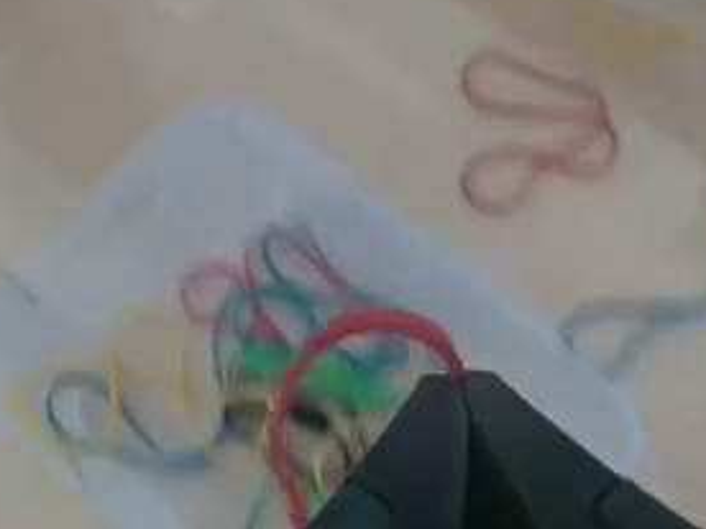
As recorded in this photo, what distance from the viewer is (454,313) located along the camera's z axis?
0.351 metres

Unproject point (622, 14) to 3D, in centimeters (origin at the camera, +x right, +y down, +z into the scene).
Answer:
(13.0, -12.0, 40.3)

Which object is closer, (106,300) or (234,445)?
(234,445)

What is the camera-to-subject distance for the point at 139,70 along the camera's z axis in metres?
0.397

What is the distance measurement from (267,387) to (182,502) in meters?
0.055

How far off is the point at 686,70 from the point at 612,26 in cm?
4.0

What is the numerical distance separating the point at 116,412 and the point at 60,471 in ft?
0.104

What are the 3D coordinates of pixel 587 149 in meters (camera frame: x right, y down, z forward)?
(0.106, -0.052, 0.377)

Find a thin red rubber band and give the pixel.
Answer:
[346,371]

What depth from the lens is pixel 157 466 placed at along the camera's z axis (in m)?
0.328

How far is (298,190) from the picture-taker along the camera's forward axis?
373 millimetres

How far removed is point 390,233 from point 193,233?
0.086 metres

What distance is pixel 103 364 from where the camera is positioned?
1.129 ft

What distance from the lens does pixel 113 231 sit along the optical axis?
0.367 meters

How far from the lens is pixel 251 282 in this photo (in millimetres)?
355

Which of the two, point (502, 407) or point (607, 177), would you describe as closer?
point (502, 407)

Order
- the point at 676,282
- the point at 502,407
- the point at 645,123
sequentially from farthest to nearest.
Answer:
the point at 645,123, the point at 676,282, the point at 502,407

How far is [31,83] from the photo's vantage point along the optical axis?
0.395 m
